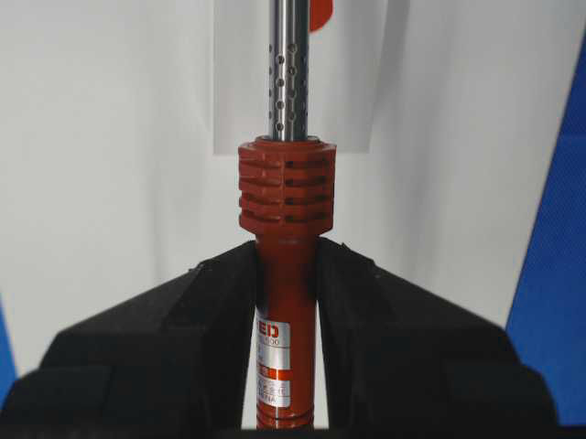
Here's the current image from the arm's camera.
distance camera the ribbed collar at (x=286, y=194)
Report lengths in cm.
14.6
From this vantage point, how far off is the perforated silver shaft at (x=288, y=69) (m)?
0.144
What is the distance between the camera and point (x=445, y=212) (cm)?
26.4
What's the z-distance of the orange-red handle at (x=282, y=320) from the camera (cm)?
15.6
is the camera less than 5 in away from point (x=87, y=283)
No
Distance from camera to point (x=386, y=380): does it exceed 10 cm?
No
